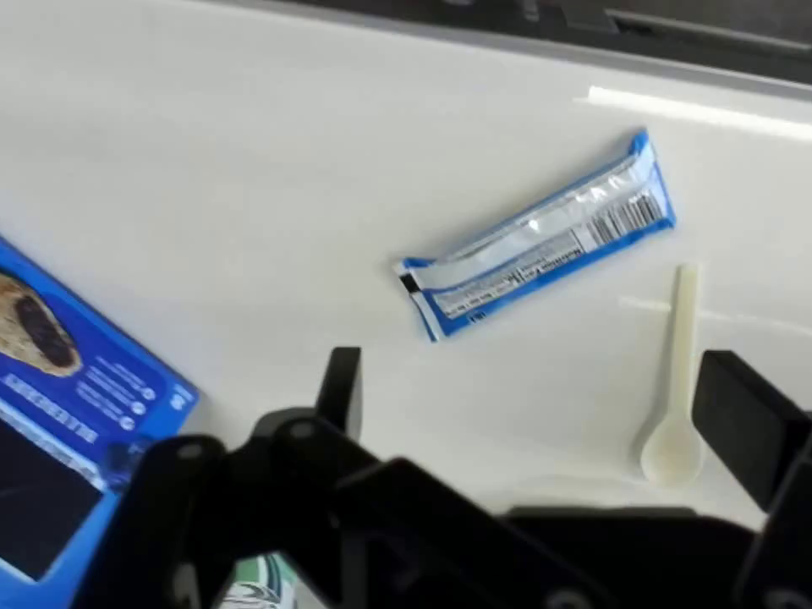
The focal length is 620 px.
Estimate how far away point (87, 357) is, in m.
0.325
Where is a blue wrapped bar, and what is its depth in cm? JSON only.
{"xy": [541, 240], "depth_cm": 29.0}
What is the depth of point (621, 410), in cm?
36.1
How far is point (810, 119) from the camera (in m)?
0.271
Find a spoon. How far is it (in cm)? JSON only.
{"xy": [673, 453], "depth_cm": 37.4}
